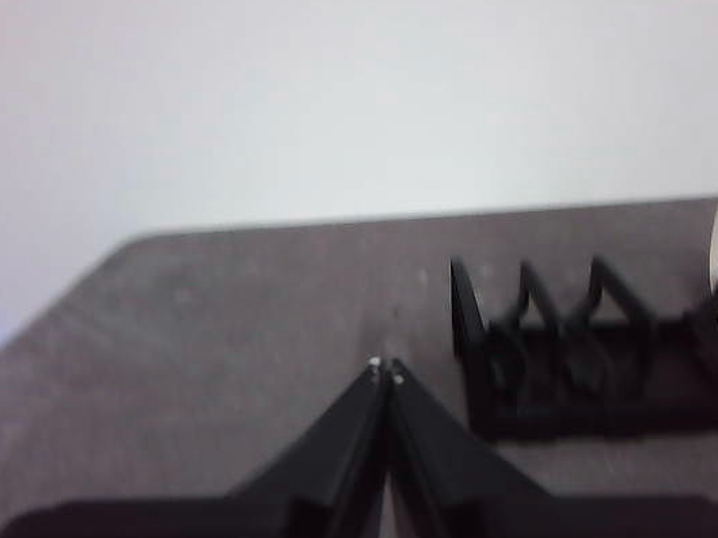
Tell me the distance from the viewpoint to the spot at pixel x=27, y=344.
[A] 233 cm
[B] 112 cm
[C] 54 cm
[C] 54 cm

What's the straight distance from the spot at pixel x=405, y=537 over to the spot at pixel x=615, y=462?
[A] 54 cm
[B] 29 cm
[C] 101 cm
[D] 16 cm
[B] 29 cm

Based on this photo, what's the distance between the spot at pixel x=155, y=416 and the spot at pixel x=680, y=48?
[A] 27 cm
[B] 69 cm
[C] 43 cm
[B] 69 cm

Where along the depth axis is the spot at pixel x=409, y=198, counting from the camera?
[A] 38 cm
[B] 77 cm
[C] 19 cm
[B] 77 cm

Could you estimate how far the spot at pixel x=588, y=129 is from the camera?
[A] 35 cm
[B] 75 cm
[B] 75 cm

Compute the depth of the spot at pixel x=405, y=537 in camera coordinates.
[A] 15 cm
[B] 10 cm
[B] 10 cm

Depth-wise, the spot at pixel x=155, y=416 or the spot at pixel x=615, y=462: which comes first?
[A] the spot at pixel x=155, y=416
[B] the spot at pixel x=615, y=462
[B] the spot at pixel x=615, y=462

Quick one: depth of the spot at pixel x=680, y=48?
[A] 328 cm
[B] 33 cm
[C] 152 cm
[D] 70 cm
[D] 70 cm

